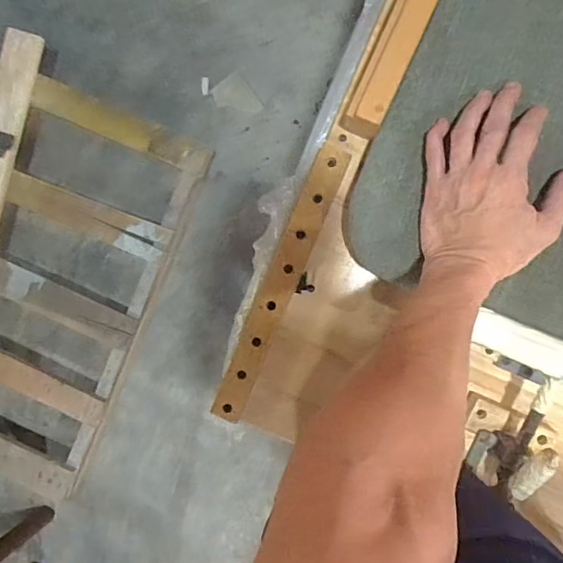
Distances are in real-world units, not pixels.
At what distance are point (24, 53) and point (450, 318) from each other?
3.932 ft

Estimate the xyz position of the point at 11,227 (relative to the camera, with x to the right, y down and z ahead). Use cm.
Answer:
(-68.4, -13.8, 121.3)

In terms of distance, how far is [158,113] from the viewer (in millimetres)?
1218

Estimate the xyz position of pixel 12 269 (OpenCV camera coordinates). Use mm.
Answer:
(-684, -29, 1216)

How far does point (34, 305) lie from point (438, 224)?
1.118 metres

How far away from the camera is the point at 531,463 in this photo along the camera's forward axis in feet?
1.333

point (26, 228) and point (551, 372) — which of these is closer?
point (551, 372)

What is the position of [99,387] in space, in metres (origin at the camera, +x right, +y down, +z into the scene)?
(-0.460, 0.268, 1.211)

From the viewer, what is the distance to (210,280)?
52.44 inches

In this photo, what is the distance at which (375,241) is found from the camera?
1.426 ft

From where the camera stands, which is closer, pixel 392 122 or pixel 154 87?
pixel 392 122

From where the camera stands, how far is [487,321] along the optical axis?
421 mm

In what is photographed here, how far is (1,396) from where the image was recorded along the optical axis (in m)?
1.325

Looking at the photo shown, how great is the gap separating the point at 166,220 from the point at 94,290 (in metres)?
0.306

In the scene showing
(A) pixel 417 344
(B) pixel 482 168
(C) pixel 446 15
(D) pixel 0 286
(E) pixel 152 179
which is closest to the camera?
(A) pixel 417 344

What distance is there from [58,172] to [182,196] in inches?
13.90

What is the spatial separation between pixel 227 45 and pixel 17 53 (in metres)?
0.490

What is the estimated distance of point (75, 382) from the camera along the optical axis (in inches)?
49.70

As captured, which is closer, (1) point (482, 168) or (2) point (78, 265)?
(1) point (482, 168)

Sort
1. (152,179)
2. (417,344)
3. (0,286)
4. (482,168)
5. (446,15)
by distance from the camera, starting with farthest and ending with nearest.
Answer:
(152,179) > (0,286) > (446,15) > (482,168) > (417,344)

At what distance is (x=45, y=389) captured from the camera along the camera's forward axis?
4.127 feet

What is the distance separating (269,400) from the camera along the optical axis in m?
0.505

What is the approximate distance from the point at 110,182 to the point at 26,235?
25.6cm
